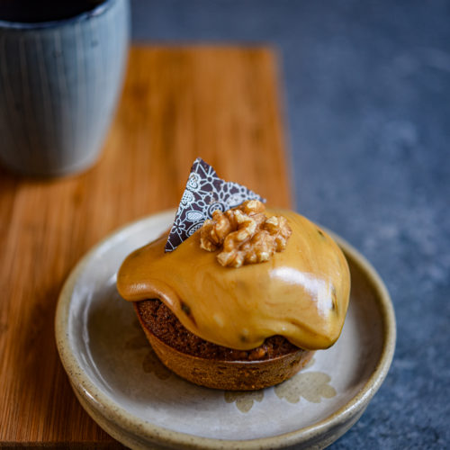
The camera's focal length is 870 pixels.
### Estimate depth: the financier cake. Give it in cm. Just the number.
28.0

### how long is the thing, the walnut piece
Give it in cm. Just the number.
3.0

### If you stretched a string from the walnut piece near 244,234 straight to the financier cake near 239,296, how long would it be, in cm? Just the number.
2.1

### How wide does the hand have to open to take the financier cake, in cm? Just the number.
7.7

